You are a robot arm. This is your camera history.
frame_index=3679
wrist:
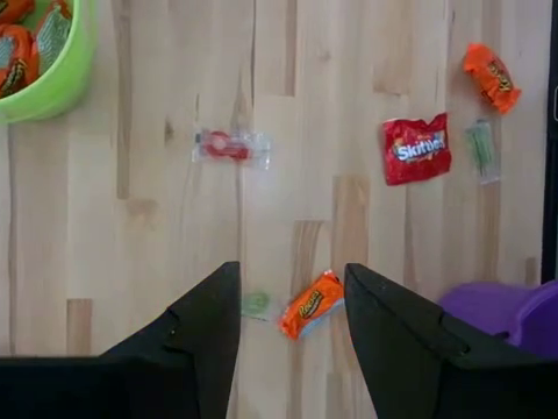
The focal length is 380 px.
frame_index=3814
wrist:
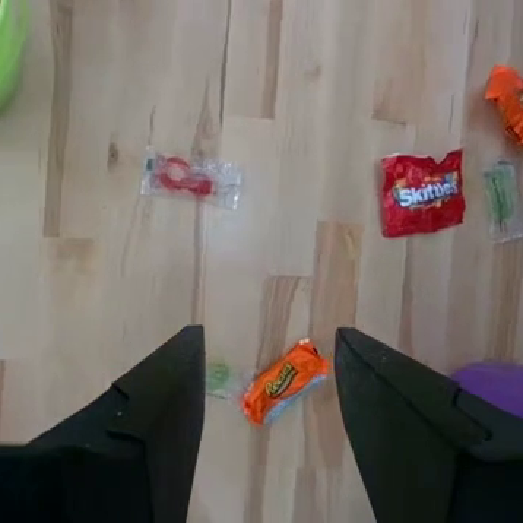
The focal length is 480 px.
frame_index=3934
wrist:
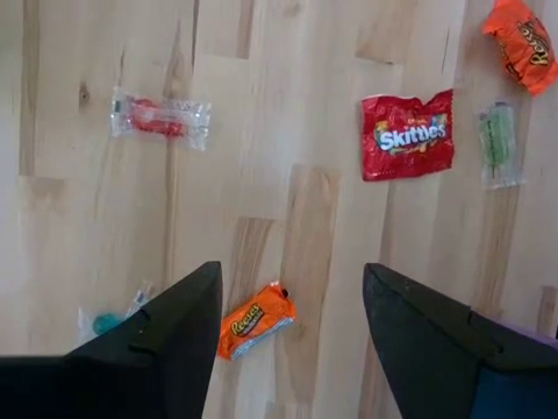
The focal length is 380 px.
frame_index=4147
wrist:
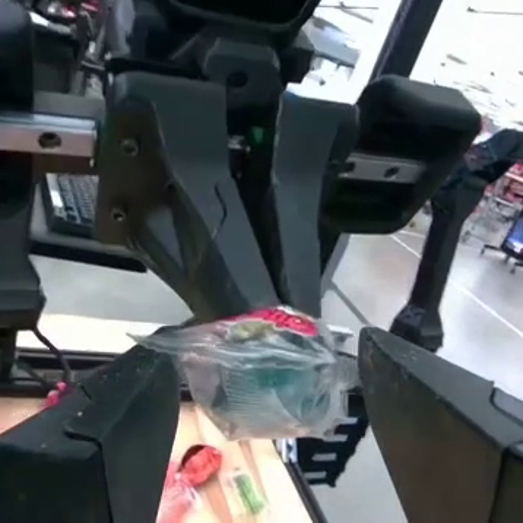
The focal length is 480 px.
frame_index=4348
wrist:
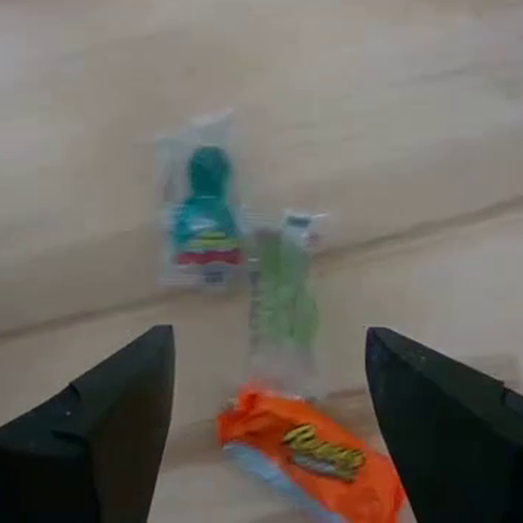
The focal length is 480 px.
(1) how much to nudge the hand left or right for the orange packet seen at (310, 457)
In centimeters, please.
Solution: 2.1 centimetres right.
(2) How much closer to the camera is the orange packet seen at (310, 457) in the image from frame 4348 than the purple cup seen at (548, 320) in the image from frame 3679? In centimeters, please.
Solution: 19.7 centimetres.
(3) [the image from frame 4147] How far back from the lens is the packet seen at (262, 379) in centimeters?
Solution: 9.1 centimetres.
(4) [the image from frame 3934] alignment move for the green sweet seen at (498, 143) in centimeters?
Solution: 19.4 centimetres right, then 0.2 centimetres up.
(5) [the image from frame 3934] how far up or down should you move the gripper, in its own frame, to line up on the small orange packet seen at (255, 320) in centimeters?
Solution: 13.7 centimetres down.
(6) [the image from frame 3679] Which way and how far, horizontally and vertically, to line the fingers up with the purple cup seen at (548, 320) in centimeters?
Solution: 28.3 centimetres right, then 17.7 centimetres down.
